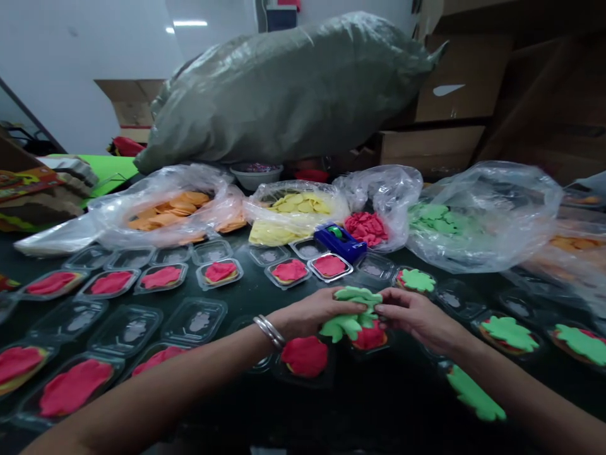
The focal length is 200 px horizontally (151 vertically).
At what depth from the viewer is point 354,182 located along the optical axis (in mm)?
688

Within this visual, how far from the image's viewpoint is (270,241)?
56.2cm

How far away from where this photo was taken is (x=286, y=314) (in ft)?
0.874

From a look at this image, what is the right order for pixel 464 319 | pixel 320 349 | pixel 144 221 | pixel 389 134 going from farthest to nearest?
1. pixel 389 134
2. pixel 144 221
3. pixel 464 319
4. pixel 320 349

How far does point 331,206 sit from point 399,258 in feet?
1.093

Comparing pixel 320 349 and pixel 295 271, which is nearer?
pixel 320 349

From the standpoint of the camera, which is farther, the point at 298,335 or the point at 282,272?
the point at 282,272

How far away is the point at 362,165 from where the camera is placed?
1.490 metres

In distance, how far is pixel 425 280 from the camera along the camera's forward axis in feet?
1.351

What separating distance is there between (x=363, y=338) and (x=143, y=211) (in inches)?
30.91

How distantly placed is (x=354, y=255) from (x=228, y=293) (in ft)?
0.994

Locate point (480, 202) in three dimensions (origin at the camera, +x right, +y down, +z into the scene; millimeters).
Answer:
(434, -81, 475)

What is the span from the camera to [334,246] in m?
0.511

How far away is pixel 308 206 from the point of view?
2.385 feet

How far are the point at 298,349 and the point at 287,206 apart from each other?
1.745 ft

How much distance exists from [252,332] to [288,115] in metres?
0.868

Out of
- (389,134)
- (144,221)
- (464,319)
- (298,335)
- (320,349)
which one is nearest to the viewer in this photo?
(298,335)

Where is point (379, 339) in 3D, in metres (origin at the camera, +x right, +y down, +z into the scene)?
(0.123, 0.237, 0.313)

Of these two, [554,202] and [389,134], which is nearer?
[554,202]

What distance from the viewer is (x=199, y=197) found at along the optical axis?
77.9 cm

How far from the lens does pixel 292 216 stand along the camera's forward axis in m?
0.532

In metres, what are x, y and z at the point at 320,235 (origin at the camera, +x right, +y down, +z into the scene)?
(0.049, 0.028, 0.549)

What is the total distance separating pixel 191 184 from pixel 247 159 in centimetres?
30.1
